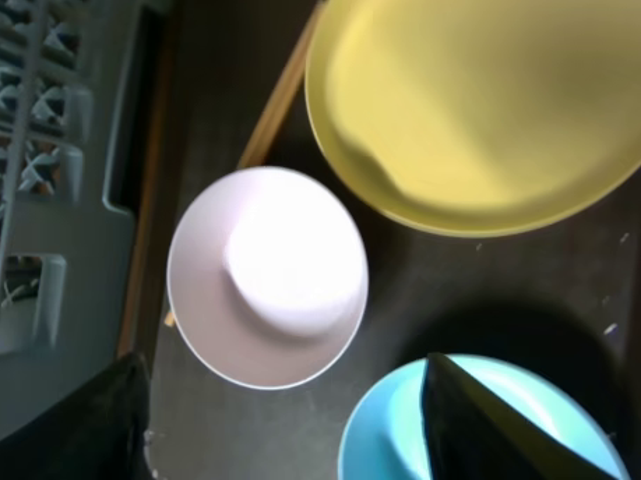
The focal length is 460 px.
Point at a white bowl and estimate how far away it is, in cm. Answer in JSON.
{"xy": [266, 279], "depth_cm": 29.3}
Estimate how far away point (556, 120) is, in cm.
23.6
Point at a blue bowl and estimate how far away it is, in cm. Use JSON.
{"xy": [393, 431], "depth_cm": 25.3}
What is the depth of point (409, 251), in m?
0.26
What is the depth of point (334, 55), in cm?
27.8
